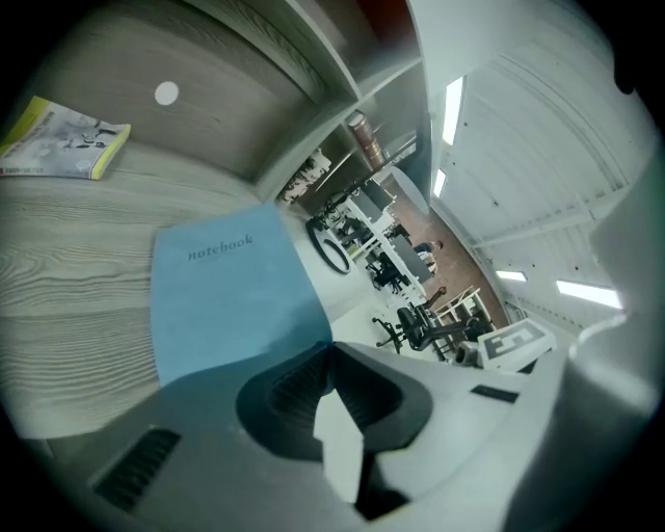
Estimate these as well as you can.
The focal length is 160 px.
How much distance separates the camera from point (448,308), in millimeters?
3609 millimeters

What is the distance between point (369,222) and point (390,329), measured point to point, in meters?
1.612 meters

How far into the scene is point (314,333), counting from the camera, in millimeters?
119 millimeters

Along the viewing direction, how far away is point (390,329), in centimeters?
199.1 centimeters

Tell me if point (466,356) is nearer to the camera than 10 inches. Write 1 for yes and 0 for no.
1

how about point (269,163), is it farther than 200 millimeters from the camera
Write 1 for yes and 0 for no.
1

